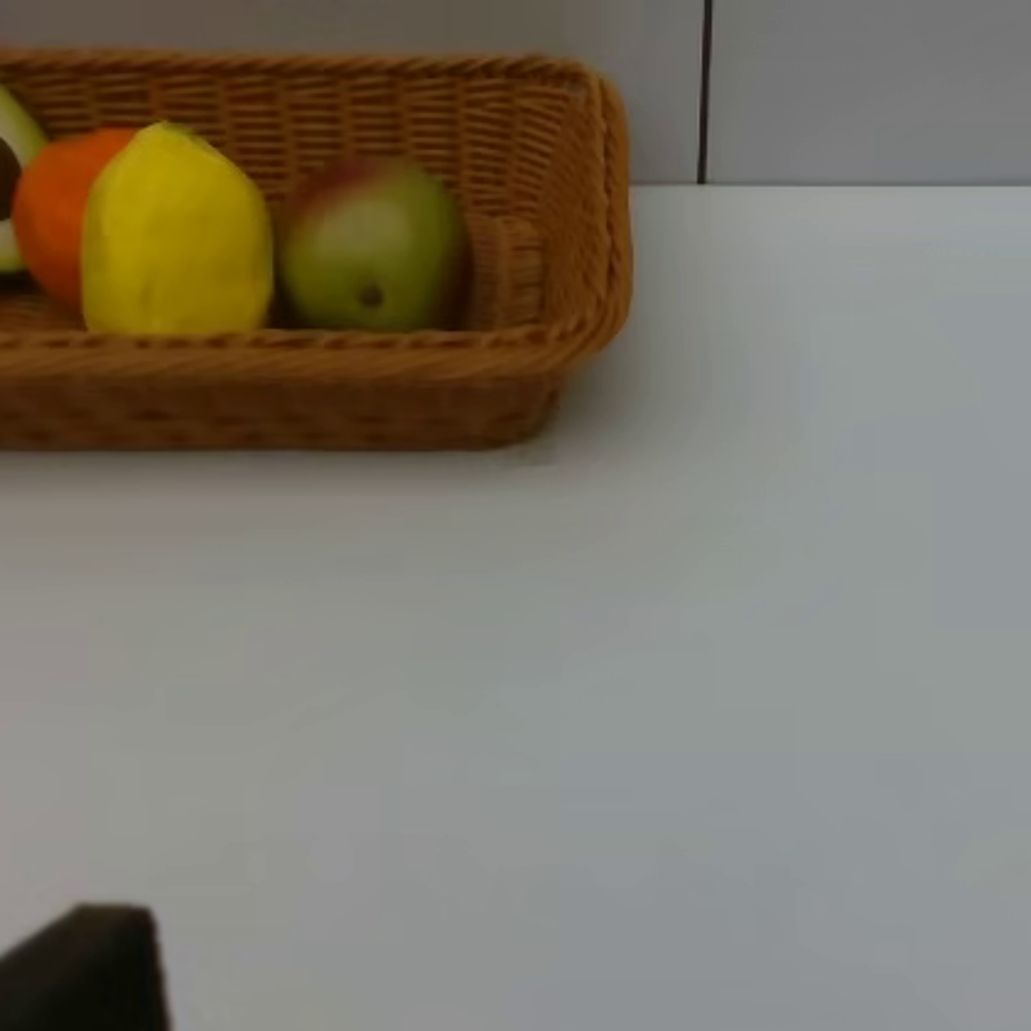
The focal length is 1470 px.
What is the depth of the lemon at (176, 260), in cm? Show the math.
Physical size ≈ 7.3 cm
Opposite edges: (176, 128), (176, 332)
Size in the image = 332 − 128 = 204 px
Distance from the camera = focal length × physical size / size in the image = 1470 × 7.3 / 204 = 52.6 cm
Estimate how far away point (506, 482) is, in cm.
54.3
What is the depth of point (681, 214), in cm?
66.6
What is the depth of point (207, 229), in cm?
51.9
